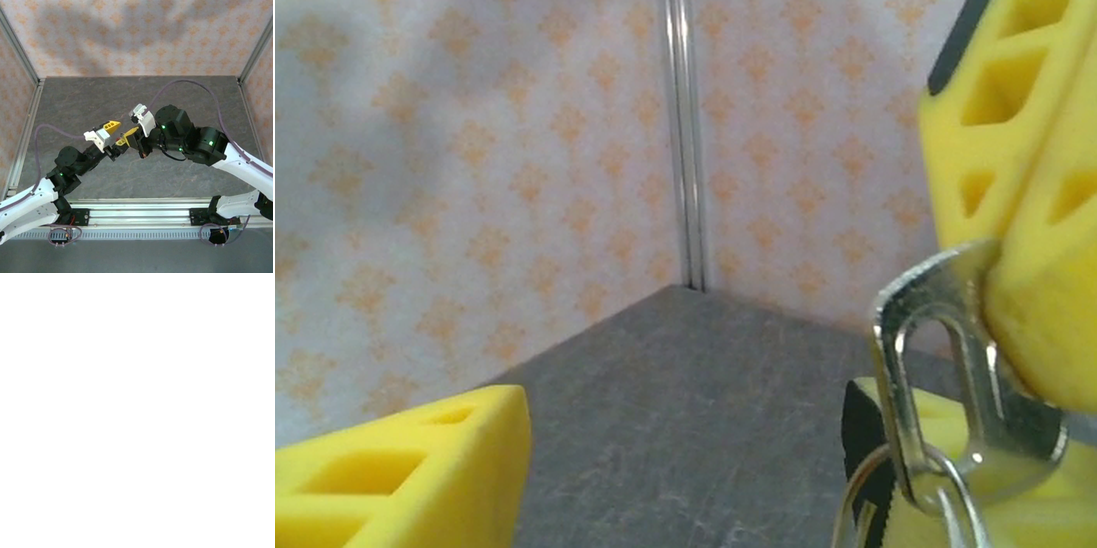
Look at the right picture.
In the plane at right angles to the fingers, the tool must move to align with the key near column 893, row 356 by 2 cm to the right and 3 cm up.
